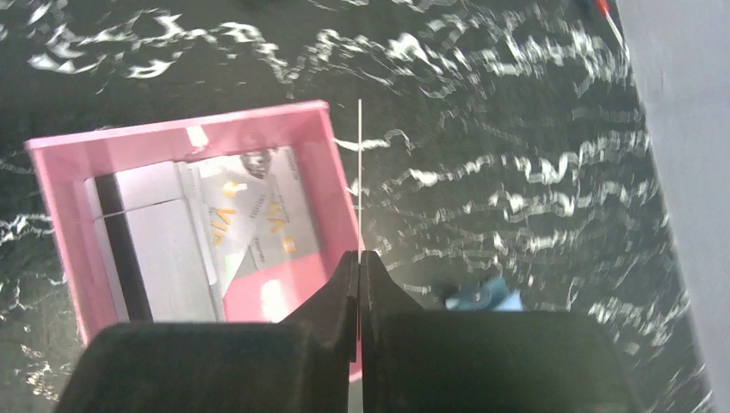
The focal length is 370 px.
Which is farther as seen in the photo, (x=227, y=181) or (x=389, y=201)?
(x=389, y=201)

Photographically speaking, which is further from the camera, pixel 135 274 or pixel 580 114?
pixel 580 114

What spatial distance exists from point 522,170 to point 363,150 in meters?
0.177

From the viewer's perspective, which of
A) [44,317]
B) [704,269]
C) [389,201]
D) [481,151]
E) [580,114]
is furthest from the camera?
[704,269]

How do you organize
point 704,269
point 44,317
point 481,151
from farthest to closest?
point 704,269, point 481,151, point 44,317

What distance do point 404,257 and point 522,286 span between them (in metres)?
0.133

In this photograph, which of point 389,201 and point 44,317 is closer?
point 44,317

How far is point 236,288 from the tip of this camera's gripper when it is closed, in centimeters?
14.0

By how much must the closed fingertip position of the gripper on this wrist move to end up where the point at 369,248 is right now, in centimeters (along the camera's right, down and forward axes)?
(1.1, 1.4, 16.1)

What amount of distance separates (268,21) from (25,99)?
0.174 metres

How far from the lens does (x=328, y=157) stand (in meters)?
0.240

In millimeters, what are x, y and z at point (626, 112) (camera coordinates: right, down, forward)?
(327, -123, 463)

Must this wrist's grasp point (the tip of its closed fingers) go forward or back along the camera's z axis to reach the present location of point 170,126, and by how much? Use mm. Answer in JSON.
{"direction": "forward", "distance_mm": 48}

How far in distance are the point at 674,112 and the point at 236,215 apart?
534mm

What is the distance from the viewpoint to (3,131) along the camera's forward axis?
229 millimetres

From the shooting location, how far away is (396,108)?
0.338 metres

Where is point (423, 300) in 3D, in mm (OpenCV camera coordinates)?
(50, 78, 322)

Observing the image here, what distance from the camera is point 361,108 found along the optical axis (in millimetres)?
325

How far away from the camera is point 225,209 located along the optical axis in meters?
0.259

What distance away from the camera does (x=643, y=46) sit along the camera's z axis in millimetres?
480

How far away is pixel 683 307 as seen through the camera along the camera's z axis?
0.456 metres

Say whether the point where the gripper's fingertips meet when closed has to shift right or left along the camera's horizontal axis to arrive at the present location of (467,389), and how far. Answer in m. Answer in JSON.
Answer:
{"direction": "right", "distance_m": 0.016}

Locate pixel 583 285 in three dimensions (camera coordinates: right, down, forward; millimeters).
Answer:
(233, 80, 396)

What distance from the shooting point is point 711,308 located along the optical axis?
0.460 meters

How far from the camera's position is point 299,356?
3.6 cm

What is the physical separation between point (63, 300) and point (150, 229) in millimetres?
67
